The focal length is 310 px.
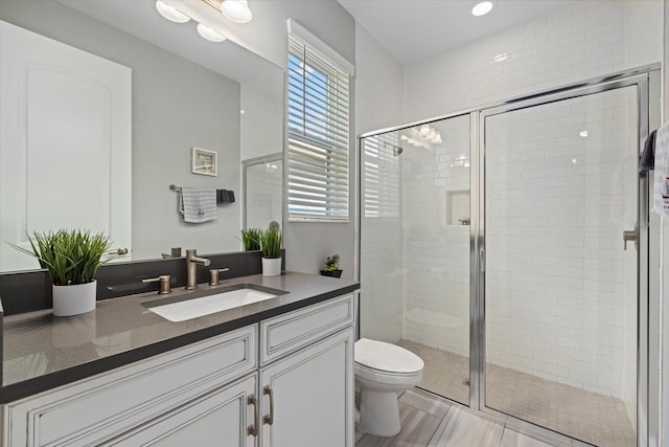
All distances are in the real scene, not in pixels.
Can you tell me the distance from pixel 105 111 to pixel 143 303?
0.71 metres

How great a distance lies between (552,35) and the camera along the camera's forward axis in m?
2.32

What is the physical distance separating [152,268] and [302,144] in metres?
1.12

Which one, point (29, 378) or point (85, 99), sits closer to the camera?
point (29, 378)

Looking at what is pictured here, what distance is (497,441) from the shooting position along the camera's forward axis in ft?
5.67

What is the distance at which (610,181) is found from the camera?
1834mm

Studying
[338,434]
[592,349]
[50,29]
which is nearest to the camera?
[50,29]

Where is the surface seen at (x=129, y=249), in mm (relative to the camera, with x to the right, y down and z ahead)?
(-798, 102, 1212)

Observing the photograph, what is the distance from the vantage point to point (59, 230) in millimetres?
1023

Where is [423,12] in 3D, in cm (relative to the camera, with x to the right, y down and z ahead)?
(65, -155, 229)

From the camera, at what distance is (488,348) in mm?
2107

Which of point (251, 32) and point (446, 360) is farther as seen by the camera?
point (446, 360)

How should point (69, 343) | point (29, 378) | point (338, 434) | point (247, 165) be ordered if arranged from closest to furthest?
point (29, 378), point (69, 343), point (338, 434), point (247, 165)

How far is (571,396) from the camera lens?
197 centimetres

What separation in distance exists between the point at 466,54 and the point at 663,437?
274cm

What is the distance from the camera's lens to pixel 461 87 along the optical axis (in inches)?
107

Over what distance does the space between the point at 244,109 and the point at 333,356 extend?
1.28 metres

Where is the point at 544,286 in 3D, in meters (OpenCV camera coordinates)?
(1.48, 0.44, 2.20)

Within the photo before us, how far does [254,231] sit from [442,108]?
2.13 metres

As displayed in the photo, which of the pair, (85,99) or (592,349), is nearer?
(85,99)

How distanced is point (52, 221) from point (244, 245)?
76 cm

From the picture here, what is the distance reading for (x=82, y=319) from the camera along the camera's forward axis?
2.97 ft

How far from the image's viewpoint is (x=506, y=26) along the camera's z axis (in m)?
2.47
